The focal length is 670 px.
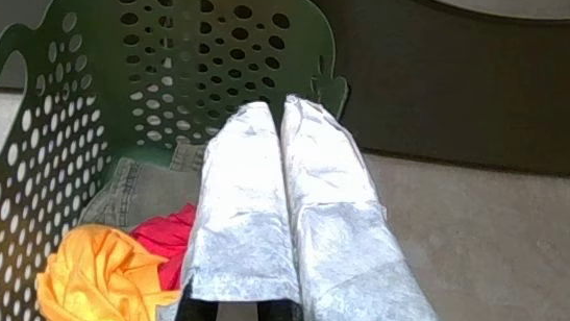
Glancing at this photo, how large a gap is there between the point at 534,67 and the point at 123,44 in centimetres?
46.7

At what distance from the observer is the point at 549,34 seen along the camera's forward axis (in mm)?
733

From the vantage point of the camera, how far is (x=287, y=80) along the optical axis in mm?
769

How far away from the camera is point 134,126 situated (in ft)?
2.88

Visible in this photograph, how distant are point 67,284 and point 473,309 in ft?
1.66

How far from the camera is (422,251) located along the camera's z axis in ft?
2.98

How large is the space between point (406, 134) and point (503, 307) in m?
0.25

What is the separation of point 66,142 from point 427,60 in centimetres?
42.3

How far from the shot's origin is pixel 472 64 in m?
0.79

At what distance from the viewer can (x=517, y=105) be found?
2.770ft

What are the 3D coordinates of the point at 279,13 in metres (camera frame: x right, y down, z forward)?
(-0.006, -0.156, 0.706)

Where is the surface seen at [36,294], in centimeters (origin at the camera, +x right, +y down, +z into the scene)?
(-26.2, 14.1, 69.0)

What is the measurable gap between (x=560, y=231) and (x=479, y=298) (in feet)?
0.53

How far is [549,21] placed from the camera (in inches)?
27.86

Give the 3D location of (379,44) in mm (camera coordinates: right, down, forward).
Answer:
(107, -133, 772)

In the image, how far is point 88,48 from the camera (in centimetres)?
72.7

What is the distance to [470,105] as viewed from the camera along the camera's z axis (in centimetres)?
85.2
